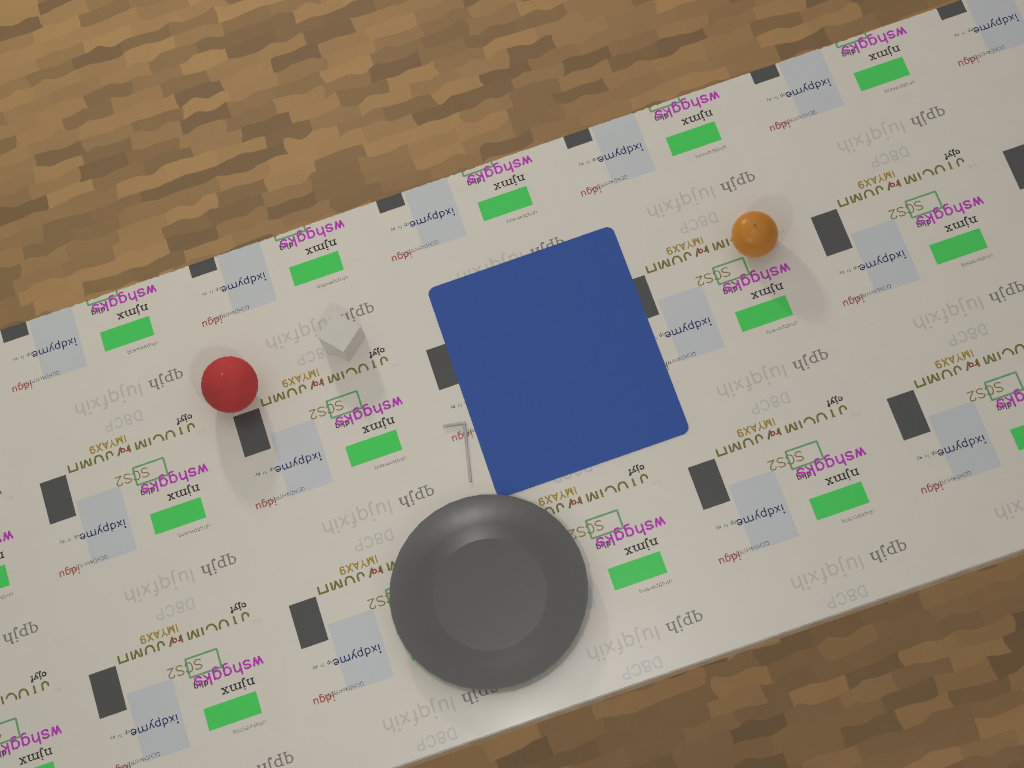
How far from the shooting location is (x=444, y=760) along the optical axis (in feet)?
11.554

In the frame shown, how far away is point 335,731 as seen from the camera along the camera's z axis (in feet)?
8.751

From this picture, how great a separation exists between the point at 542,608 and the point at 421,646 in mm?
168

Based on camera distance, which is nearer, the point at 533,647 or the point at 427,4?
the point at 533,647

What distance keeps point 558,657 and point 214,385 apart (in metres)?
0.601

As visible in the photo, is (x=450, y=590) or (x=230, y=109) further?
(x=230, y=109)

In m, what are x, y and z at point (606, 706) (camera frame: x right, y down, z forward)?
(0.165, 0.562, 3.523)

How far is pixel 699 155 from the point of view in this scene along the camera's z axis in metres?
2.882

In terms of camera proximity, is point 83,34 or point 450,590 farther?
point 83,34

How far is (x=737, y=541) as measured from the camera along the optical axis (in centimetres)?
269.5

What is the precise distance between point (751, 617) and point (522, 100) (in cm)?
155.1

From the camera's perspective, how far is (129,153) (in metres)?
3.969

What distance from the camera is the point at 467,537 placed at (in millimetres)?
2728

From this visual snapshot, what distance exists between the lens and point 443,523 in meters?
2.726

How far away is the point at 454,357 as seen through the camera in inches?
111.00

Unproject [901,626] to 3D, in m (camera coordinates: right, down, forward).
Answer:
(0.678, 0.422, 3.516)

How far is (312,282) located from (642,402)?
505mm
